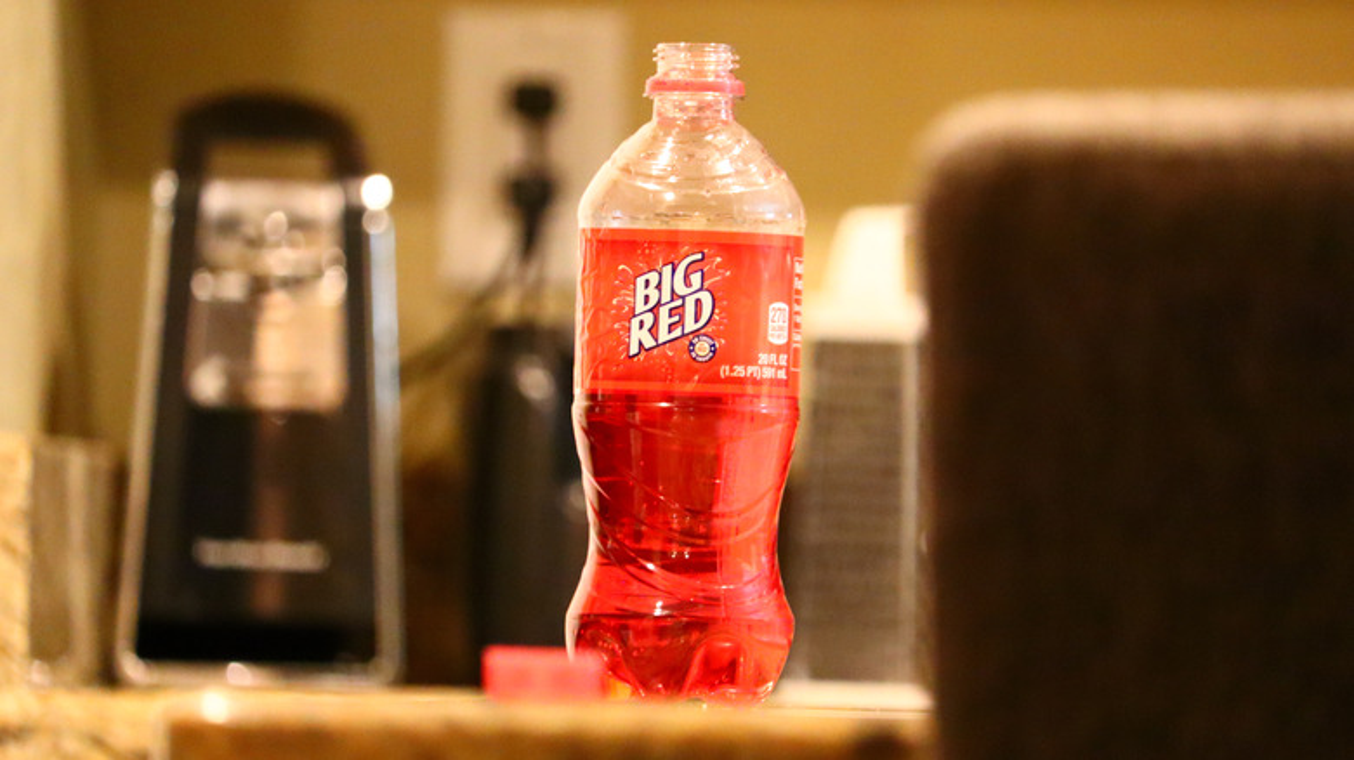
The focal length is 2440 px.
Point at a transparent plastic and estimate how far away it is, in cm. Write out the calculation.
Pixel: (677, 434)
Endpoints: (683, 694), (693, 44)
Span in pixels = sqrt((693 - 683)**2 + (694 - 44)**2) = 650 px
Actual span ~ 19.5 cm
Distance = focal length * actual span / span in pixels = 2440 * 19.5 / 650 = 73.2 cm
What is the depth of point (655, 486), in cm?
75.1
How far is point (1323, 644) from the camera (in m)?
0.415
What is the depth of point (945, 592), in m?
0.421
